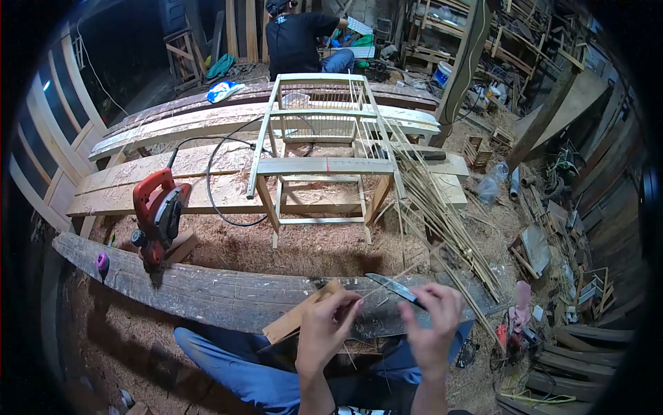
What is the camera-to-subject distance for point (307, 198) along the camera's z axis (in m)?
0.531

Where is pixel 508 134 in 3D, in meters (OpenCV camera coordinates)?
(1.871, -0.812, 1.561)

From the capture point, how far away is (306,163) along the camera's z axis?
0.299m

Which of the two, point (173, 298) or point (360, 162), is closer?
point (360, 162)

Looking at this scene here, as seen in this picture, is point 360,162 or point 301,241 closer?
point 360,162

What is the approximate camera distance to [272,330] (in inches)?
13.53

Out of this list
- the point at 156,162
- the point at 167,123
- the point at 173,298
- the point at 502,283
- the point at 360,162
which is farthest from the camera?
the point at 167,123

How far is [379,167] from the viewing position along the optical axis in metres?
0.314

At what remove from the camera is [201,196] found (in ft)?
1.698

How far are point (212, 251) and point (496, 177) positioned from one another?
181.6 centimetres

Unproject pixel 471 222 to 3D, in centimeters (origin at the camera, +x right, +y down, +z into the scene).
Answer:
(90.2, 7.5, 116.6)

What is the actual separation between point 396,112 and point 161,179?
0.835 meters

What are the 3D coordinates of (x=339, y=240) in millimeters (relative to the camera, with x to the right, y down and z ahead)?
(32, 130, 936)

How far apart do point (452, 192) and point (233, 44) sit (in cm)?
343.2

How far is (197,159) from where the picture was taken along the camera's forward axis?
57.8cm

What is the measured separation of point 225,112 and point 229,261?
2.004 ft

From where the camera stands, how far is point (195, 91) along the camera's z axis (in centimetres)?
213.8

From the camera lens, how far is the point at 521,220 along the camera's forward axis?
1186mm

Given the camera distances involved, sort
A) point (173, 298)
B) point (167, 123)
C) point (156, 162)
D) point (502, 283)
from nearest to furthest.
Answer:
point (173, 298)
point (502, 283)
point (156, 162)
point (167, 123)

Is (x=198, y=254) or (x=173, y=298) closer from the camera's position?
(x=173, y=298)

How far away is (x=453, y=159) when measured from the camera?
65.0 centimetres

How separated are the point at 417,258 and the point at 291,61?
139.4 cm

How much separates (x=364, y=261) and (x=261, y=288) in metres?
0.567
